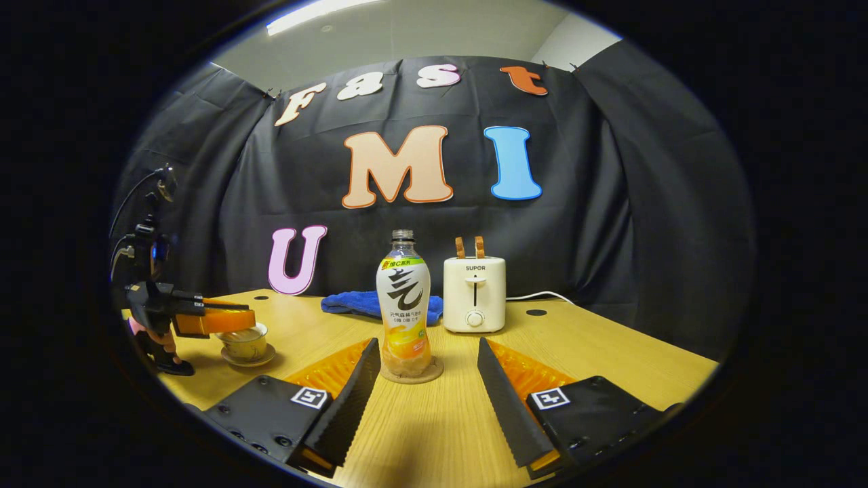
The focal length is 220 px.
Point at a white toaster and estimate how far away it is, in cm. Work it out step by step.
Pixel: (475, 276)
Opposite edges: (443, 294), (505, 294)
Size in the image = 505 - 443 = 62 px
Actual size ≈ 12.4 cm
Depth = focal length · actual size / size in the image = 220 · 12.4 / 62 = 44.0 cm
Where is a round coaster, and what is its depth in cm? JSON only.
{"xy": [432, 371], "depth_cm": 26.1}
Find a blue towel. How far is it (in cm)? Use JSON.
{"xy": [350, 302], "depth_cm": 53.5}
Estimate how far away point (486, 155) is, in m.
0.733
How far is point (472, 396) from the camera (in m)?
0.202
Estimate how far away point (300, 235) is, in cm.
80.7
